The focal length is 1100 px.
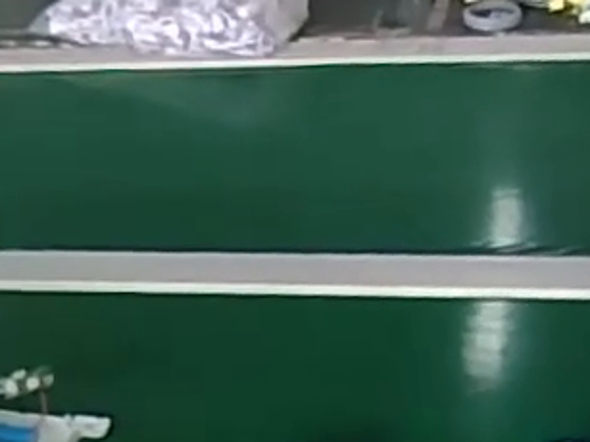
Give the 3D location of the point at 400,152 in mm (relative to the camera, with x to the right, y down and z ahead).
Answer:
(112, -73, 1165)

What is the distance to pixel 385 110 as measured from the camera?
115.7cm

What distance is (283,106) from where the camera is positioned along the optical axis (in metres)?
1.173

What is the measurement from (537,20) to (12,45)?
0.597 metres

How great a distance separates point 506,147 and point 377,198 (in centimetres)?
14.8

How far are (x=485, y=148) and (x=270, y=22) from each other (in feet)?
0.861

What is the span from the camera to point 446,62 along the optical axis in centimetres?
112.9

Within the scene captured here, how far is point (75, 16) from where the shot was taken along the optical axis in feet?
4.108

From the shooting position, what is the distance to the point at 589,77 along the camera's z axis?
110.7 centimetres

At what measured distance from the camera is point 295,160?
3.874ft

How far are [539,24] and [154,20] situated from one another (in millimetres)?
407

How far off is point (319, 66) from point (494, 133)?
7.79 inches

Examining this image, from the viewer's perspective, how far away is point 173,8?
116.7cm

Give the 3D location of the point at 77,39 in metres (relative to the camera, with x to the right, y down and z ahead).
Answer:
(-0.242, -0.203, 1.244)

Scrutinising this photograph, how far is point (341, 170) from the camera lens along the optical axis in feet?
3.856

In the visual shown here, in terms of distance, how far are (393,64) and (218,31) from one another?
0.184 m

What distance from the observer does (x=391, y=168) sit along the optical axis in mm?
1169

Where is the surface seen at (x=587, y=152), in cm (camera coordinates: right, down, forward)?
(30.6, -7.1, 113.0)
